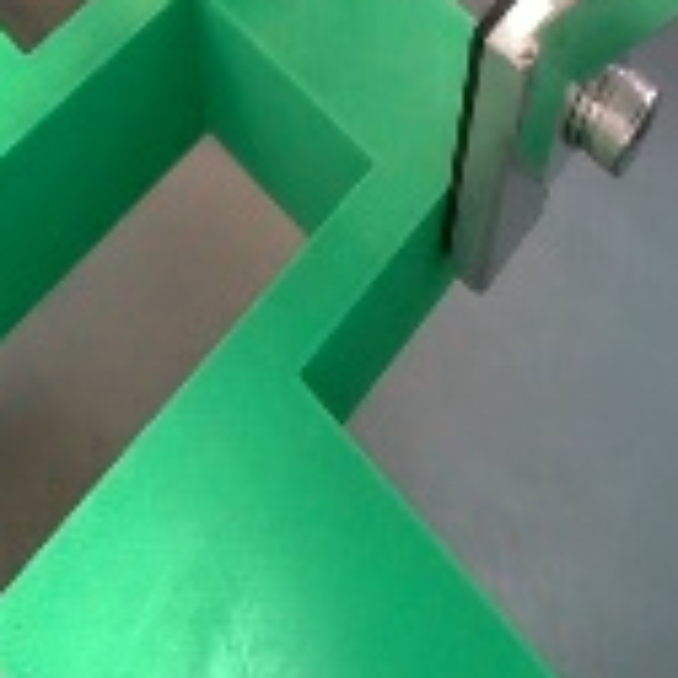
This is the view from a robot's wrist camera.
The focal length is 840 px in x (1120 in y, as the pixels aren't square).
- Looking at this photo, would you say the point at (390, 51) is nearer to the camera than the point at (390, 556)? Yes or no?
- No.
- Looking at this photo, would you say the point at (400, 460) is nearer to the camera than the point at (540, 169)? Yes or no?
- No.
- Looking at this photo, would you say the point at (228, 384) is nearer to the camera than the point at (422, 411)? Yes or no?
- Yes.
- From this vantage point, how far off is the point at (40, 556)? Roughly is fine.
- 11 centimetres.
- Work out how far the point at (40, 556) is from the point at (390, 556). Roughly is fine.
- 5 centimetres.
